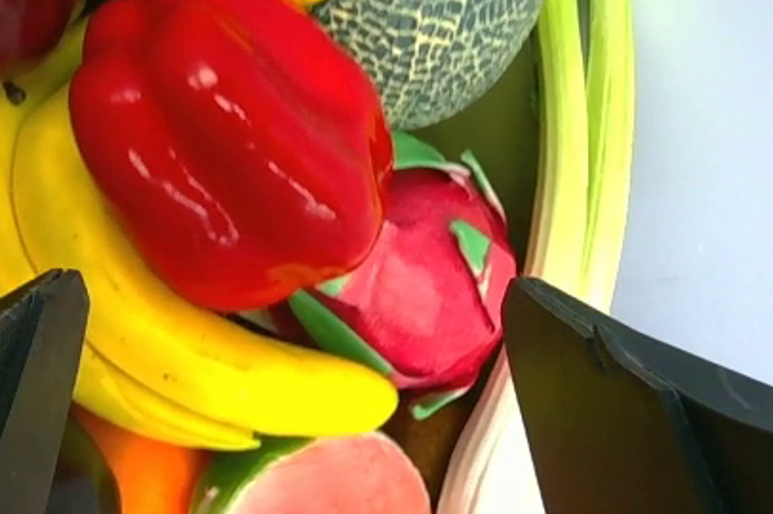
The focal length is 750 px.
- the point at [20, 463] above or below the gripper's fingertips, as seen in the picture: Below.
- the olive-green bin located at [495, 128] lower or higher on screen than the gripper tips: Higher.
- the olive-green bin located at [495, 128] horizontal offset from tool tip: 8.1 centimeters to the right.
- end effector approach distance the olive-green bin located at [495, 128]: 13.9 centimeters.
